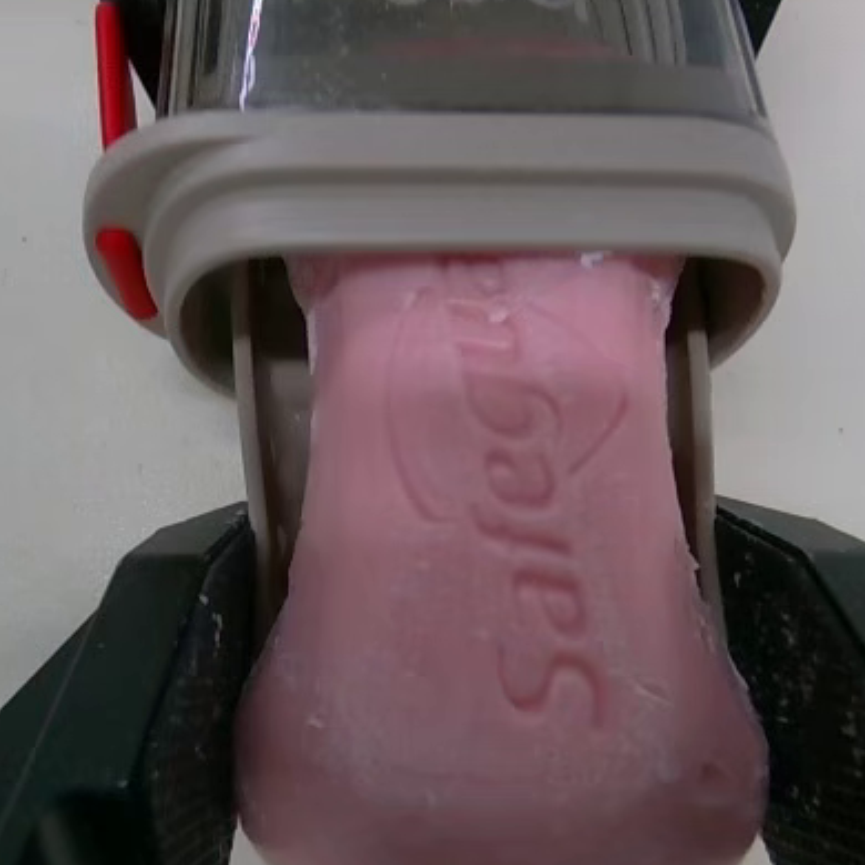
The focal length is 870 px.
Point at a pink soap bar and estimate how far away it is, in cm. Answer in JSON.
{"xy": [491, 664], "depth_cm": 7.1}
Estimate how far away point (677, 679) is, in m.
0.072
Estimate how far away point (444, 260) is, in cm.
8.2
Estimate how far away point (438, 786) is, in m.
0.068
